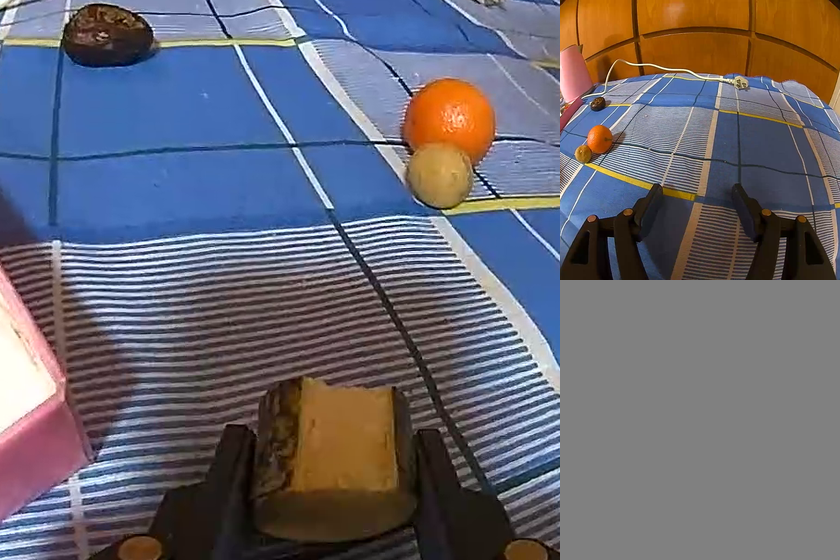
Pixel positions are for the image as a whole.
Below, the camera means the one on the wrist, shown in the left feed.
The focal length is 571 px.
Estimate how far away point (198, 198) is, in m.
0.188
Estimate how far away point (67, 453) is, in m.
0.102
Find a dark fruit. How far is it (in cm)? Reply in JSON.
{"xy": [107, 34], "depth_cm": 23.6}
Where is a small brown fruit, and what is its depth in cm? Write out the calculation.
Pixel: (438, 173)
Edges: (407, 161), (470, 190)
Apparent span = sqrt((470 - 407)^2 + (190 - 161)^2) = 69 px
Physical span ≈ 2.6 cm
Distance = focal length * physical span / apparent span = 571 * 2.6 / 69 = 21.5 cm
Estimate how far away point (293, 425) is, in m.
0.103
